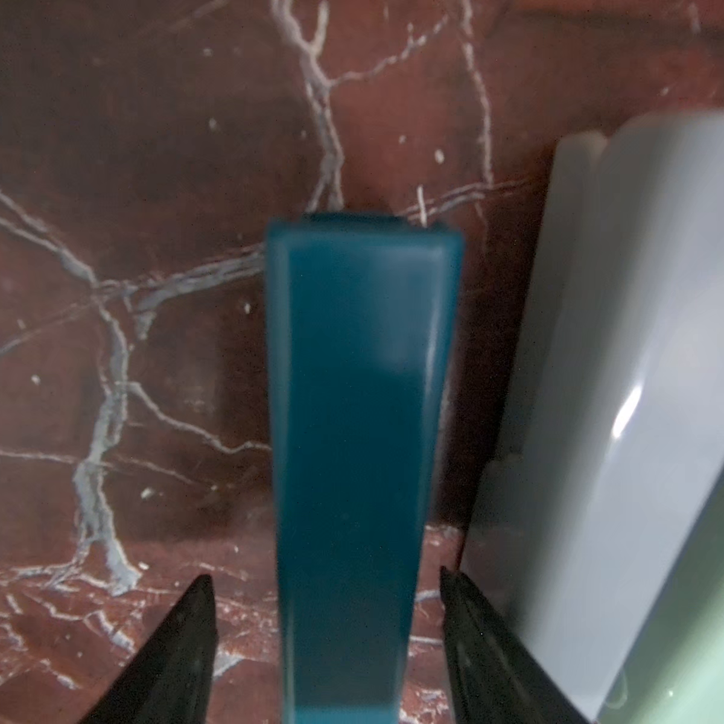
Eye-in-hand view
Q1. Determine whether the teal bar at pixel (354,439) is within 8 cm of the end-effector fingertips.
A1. Yes

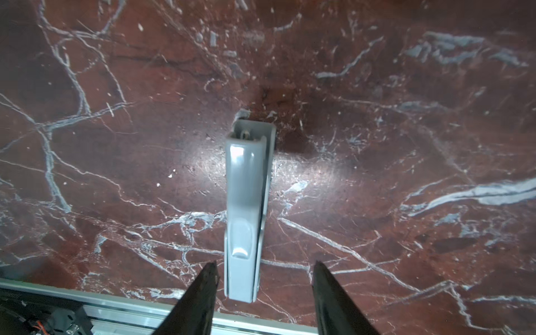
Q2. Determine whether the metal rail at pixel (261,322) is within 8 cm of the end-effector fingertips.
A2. No

